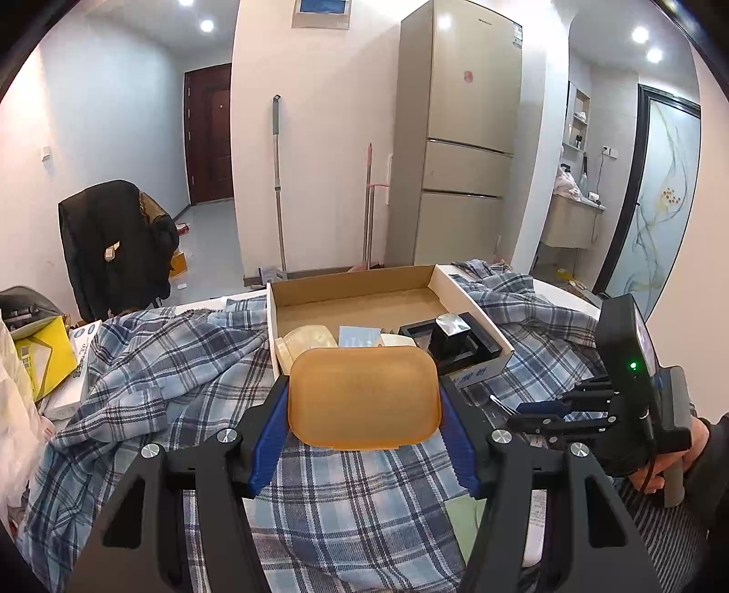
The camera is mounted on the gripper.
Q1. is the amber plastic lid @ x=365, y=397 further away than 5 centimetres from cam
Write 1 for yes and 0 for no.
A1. 1

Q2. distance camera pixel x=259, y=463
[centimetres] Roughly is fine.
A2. approx. 7 centimetres

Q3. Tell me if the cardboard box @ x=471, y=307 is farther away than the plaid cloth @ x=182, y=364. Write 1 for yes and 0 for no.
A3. 1

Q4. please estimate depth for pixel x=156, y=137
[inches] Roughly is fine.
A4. approx. 82 inches

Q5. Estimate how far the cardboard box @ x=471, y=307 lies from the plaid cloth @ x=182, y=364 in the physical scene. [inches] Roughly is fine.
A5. approx. 13 inches

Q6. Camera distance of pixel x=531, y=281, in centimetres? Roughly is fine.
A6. approx. 42 centimetres

